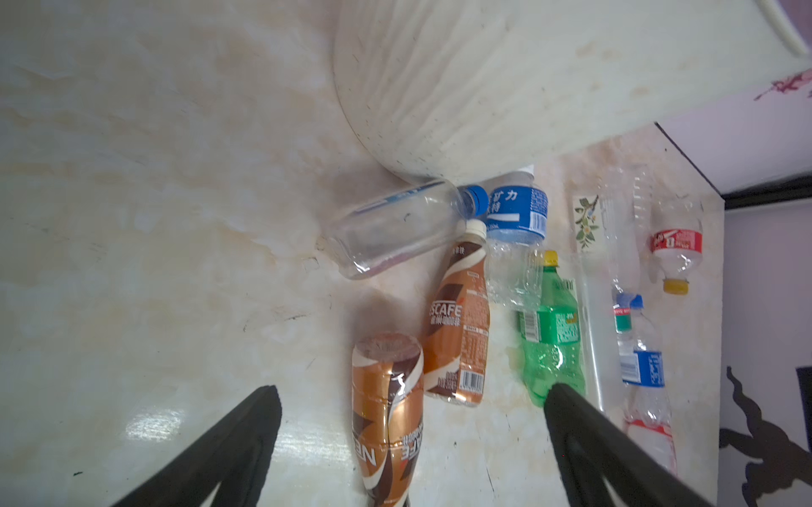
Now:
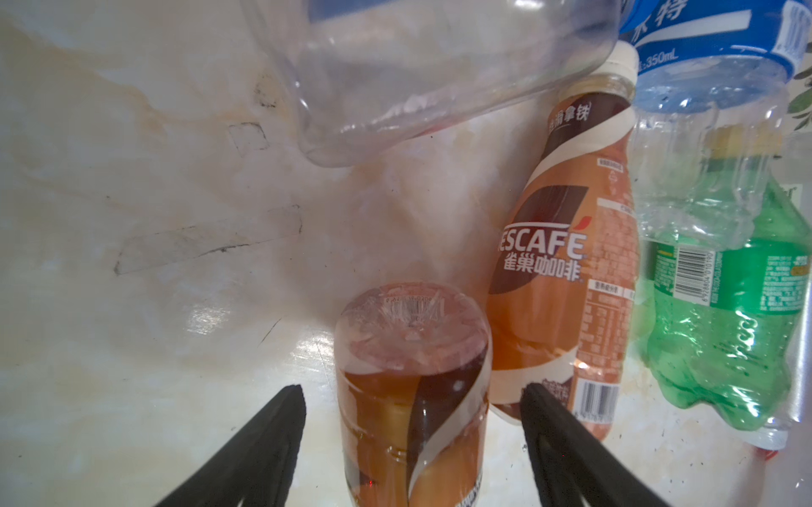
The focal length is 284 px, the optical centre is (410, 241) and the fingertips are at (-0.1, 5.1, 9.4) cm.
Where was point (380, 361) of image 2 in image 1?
[376, 358]
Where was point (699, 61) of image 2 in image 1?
[506, 230]
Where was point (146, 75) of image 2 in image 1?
[271, 240]
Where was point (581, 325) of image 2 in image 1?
[461, 345]
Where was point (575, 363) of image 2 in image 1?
[459, 363]
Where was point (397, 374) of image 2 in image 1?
[383, 362]
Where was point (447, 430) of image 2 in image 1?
[404, 388]
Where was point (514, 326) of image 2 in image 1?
[435, 350]
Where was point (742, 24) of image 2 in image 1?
[517, 218]
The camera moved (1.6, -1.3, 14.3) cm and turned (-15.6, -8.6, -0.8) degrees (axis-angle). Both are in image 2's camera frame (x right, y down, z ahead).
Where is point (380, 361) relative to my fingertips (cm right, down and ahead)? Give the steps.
Match in image 1: (376, 358)
Lens distortion: small, but non-square pixels can throw off triangulation
Estimated depth ≈ 8.6 cm
Right of the camera ≈ -0.9 cm
Down from the camera ≈ 3.4 cm
From the fingertips = (right, down, depth) − fingertips = (-0.9, 3.4, 8.6) − (-0.1, 5.1, 9.4) = (-0.8, -1.7, -0.8) cm
Would closing now pinch that exact spot? no
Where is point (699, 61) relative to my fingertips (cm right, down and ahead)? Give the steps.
Match in image 1: (506, 230)
Lens distortion: small
Without the rotation = (506, 230) rotated by (15.6, 8.6, 0.8) degrees = (564, 148)
Parallax in x = 564 − 699 = -135 px
Pixels from centre = 564 − 410 = 154 px
Depth = (focal length × move right − pixels from centre × move ahead) / parallax = (284 × 1.6 − 154 × 14.3) / (-135) = (454.4 − 2202.2) / (-135) = -1747.8 / (-135) = 12.9 cm
Right of the camera ≈ 13.2 cm
Down from the camera ≈ -7.6 cm
From the fingertips = (right, down, depth) − fingertips = (13.2, -7.6, 12.9) − (-0.1, 5.1, 9.4) = (13.3, -12.7, 3.5) cm
Would closing now pinch that exact spot? no
